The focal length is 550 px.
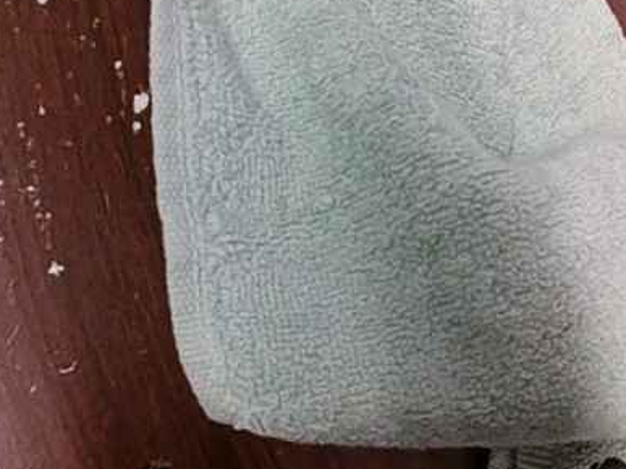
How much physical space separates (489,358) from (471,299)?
0.01 m

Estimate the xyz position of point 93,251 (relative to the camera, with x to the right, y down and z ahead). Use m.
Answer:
(-0.051, 0.004, 0.120)

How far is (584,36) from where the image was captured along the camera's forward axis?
0.16 m

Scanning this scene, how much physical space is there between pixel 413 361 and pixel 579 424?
4.2 cm

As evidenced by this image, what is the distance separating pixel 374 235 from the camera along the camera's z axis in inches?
4.72

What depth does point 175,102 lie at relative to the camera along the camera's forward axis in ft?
0.41

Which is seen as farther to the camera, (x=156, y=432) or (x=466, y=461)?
(x=466, y=461)

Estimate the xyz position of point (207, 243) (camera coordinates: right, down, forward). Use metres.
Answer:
(-0.023, 0.002, 0.120)

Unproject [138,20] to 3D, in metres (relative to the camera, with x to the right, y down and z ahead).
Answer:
(-0.046, -0.054, 0.128)

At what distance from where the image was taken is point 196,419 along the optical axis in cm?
12.3

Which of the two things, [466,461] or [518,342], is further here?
[466,461]

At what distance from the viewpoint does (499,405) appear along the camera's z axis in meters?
0.11

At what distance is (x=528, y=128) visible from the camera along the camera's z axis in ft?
0.48

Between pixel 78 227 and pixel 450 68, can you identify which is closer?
pixel 78 227

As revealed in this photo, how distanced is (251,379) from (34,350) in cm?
5.0

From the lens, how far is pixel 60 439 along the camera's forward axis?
0.367ft

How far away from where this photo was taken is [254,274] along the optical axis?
119 mm

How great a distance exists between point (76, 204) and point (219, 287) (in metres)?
0.04

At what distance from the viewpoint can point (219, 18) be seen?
0.419 ft
